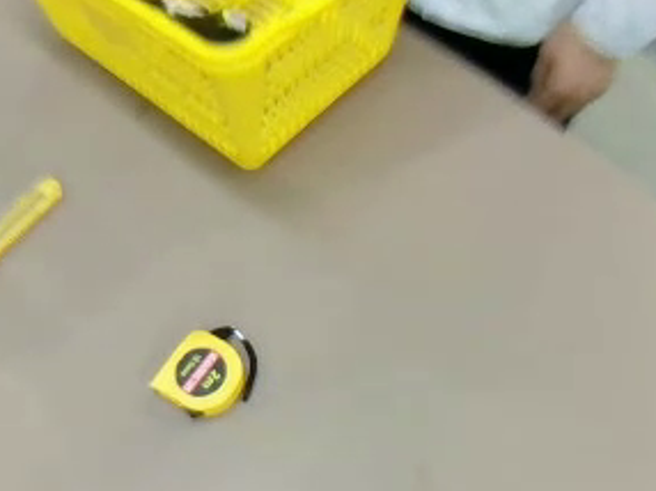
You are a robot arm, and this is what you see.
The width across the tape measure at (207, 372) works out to 6 cm.
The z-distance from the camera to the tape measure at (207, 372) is 62 cm.
